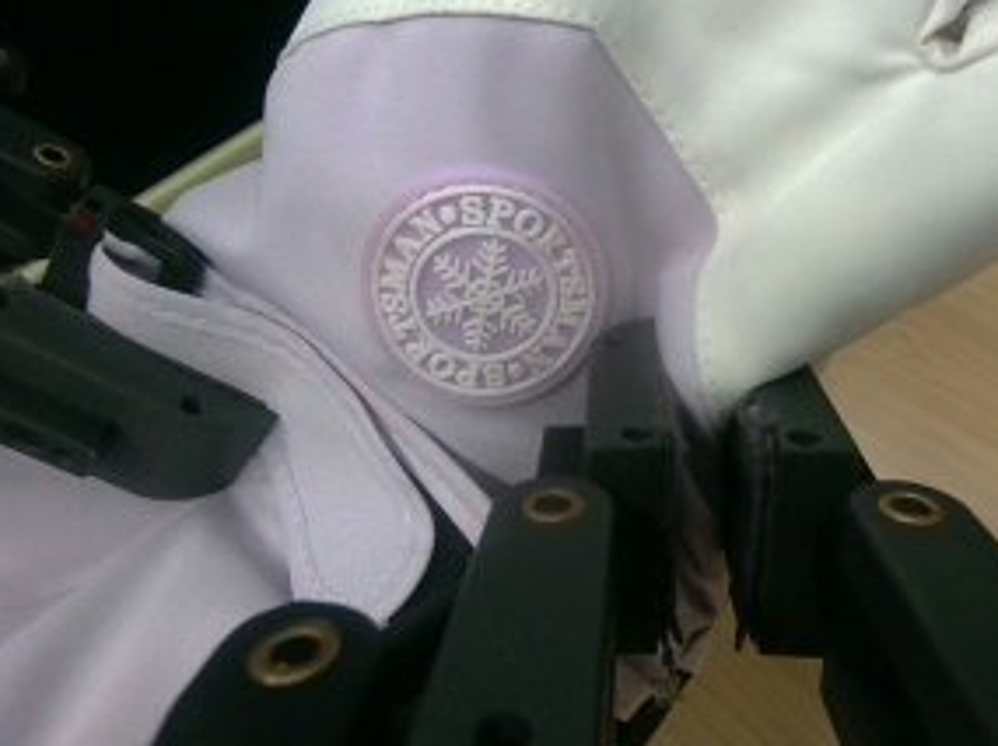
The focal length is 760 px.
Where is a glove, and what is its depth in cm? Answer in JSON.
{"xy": [709, 134], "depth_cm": 8.6}
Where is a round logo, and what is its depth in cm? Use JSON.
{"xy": [484, 281], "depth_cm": 8.7}
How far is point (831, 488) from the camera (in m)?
0.08
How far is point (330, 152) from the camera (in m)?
0.09
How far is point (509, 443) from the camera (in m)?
0.09
